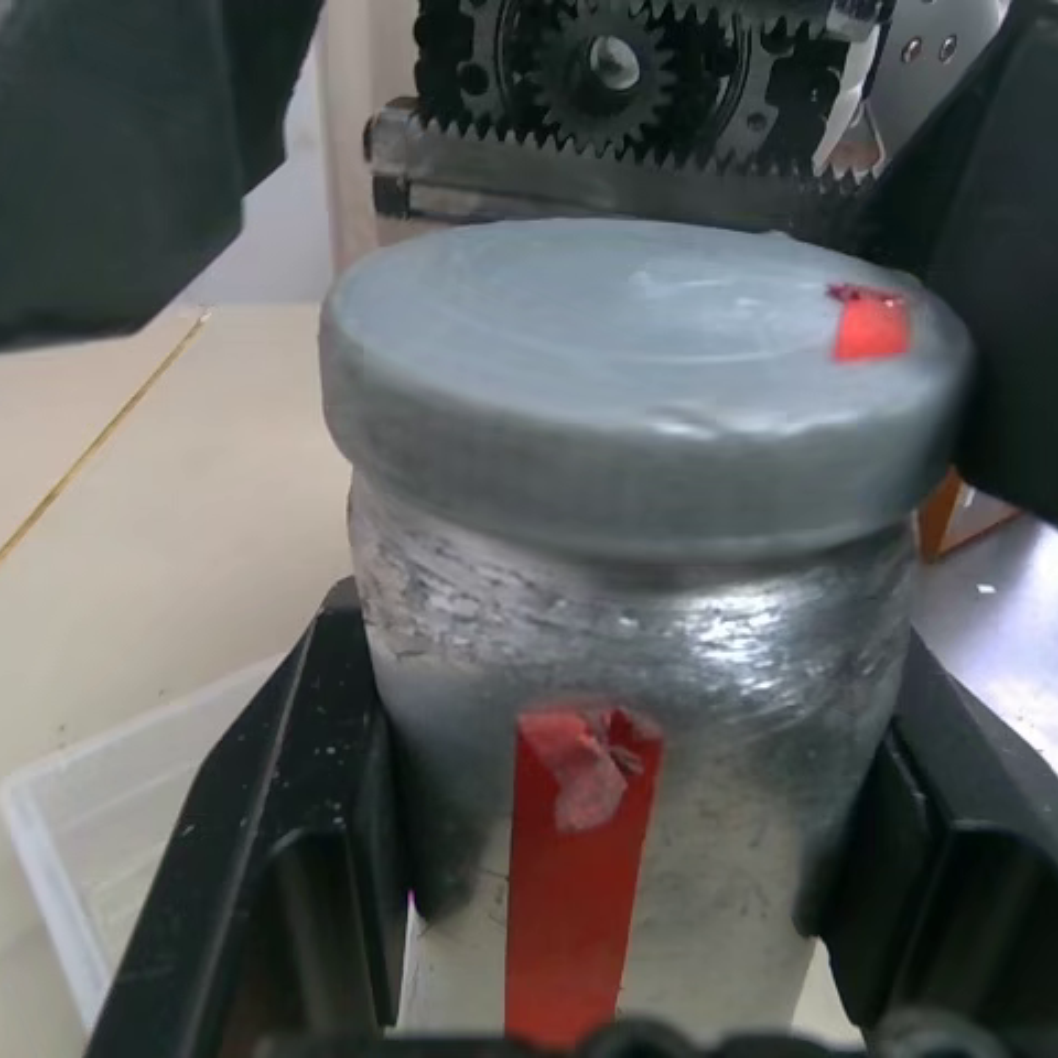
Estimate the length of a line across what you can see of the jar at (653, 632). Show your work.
Real size ≈ 3.9 cm
Opposite edges: (369, 632), (907, 632)
Apparent size = 907 − 369 = 538 px
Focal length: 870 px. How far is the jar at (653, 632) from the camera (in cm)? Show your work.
Depth = focal length × real size ÷ apparent size = 870 × 3.9 ÷ 538 = 6.3 cm
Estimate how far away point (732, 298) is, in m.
0.061
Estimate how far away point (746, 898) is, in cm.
6.6
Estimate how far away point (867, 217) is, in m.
0.078
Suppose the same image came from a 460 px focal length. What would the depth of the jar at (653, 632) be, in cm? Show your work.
Depth = focal length × real size ÷ apparent size = 460 × 3.9 ÷ 538 = 3.3 cm
